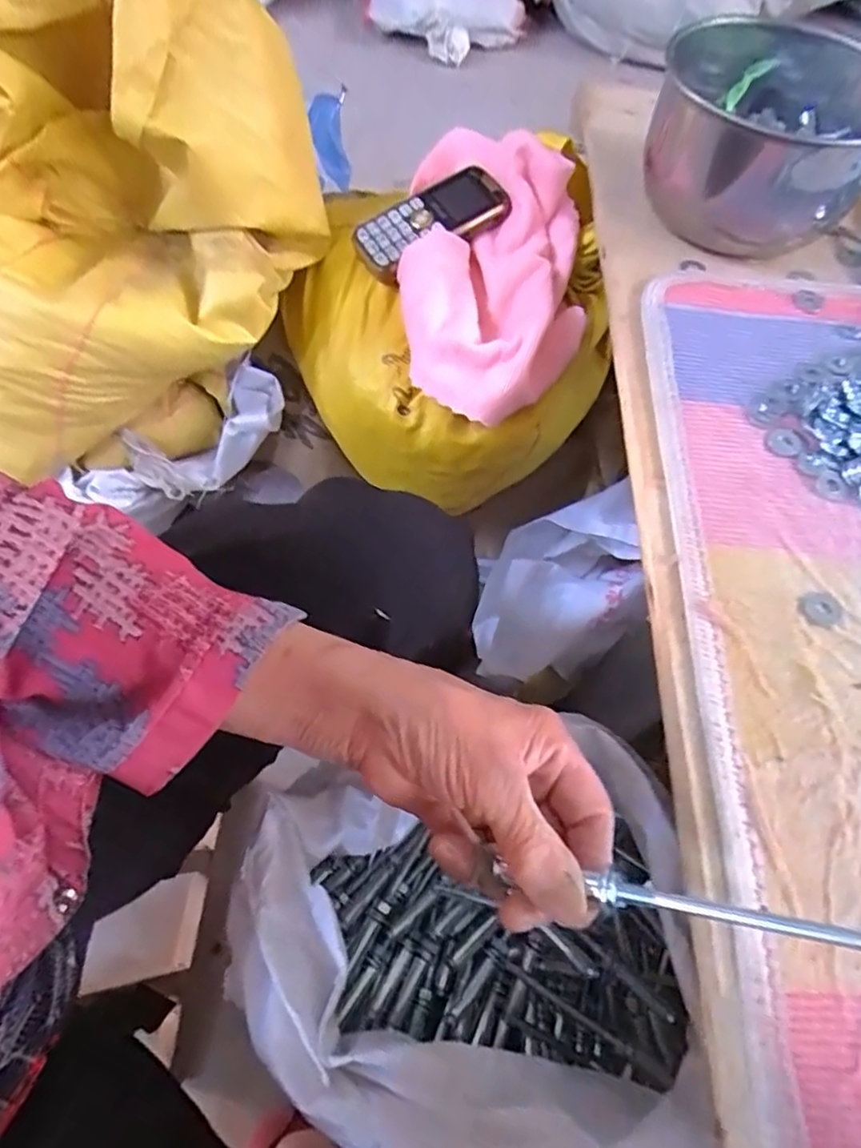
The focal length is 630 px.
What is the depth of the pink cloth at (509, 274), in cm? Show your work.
Opposite edges: (468, 128), (487, 427)
Physical span ≈ 23.6 cm
Span in the image = √((487 - 468)² + (427 - 128)²) = 300 px
Depth = focal length × physical span / span in the image = 630 × 23.6 / 300 = 49.6 cm
